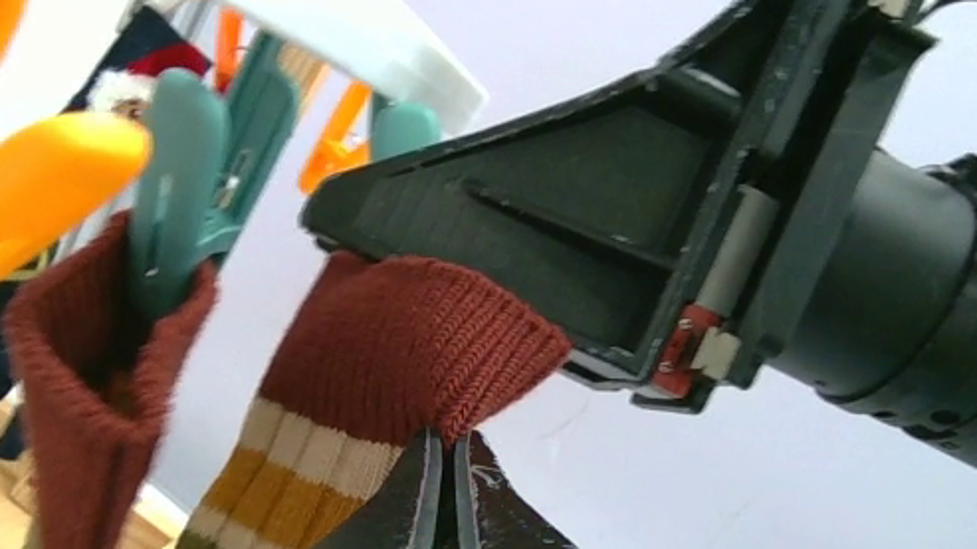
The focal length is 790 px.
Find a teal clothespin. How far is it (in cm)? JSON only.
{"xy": [177, 226], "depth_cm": 12.4}
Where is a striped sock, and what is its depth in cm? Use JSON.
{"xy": [401, 347], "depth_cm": 15.6}
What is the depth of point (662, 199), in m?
0.162
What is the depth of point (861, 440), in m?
0.591
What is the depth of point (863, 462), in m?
0.593
